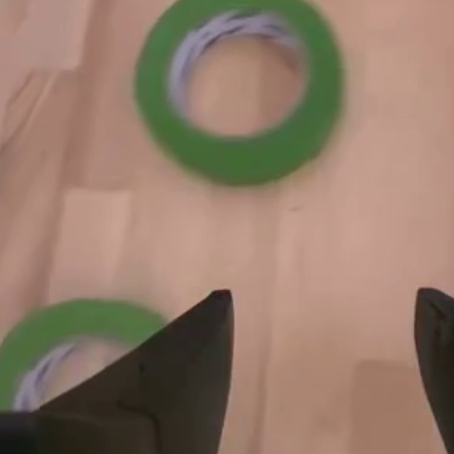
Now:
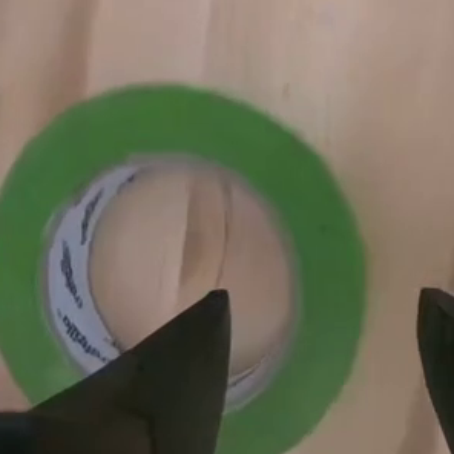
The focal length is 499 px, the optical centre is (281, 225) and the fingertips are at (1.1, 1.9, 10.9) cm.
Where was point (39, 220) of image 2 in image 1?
[11, 378]
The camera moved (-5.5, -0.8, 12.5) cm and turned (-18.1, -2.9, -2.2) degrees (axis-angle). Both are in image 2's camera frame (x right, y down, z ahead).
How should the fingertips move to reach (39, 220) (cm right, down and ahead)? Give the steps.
Same point in image 1: (11, 378)
Lens distortion: small, but the parallax is too slight for a reliable depth
Depth: about 15.0 cm
Right of the camera = (x - centre x) * depth / focal length = (39 - 281) * 15.0 / 499 = -7.3 cm
Down from the camera = (y - centre y) * depth / focal length = (220 - 225) * 15.0 / 499 = -0.2 cm
Offset = (right, down, depth) - fingertips = (-7.3, -0.2, 15.0) - (1.1, 1.9, 10.9) = (-8.4, -2.1, 4.1) cm
Is that point where the fingertips would close? no
